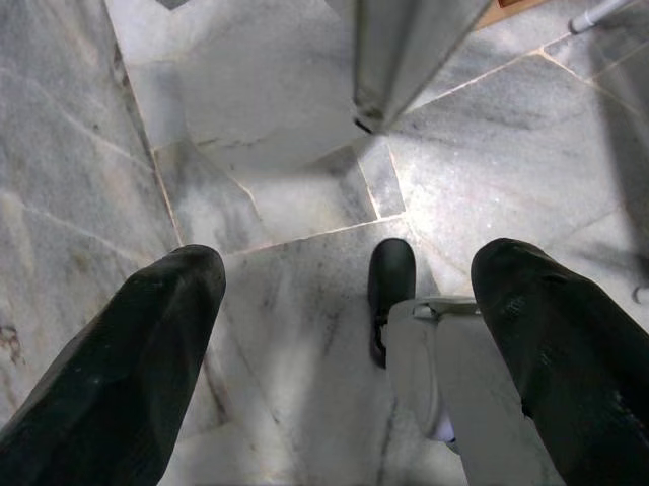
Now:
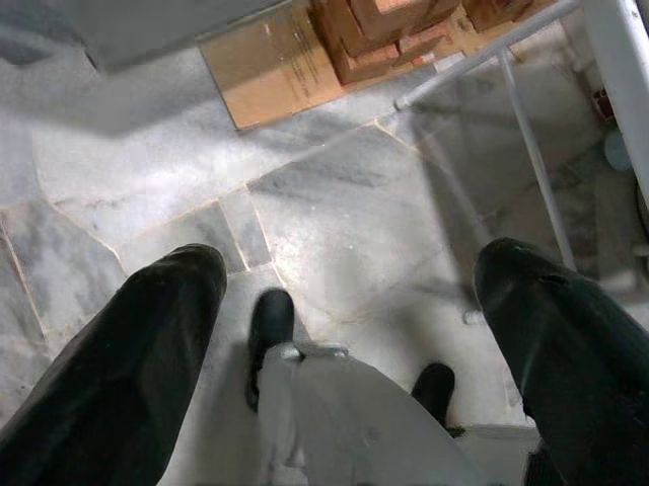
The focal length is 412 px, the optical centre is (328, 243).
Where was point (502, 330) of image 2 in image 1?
on the gripper
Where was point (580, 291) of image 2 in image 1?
on the gripper
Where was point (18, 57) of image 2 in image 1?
[170, 0]
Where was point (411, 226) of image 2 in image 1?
[575, 179]
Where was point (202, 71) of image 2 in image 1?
[341, 0]
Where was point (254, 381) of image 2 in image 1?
[378, 336]
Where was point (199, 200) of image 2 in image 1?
[332, 143]
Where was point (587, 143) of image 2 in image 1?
out of view
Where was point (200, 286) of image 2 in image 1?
on the gripper
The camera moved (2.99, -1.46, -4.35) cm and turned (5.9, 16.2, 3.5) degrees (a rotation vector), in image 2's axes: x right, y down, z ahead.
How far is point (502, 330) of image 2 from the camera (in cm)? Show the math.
Match in image 1: it moves with the camera, so can't triangulate
Depth by eye ~ 8.7 cm
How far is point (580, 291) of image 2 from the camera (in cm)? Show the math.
Match in image 1: it moves with the camera, so can't triangulate
Depth by eye ~ 7.1 cm
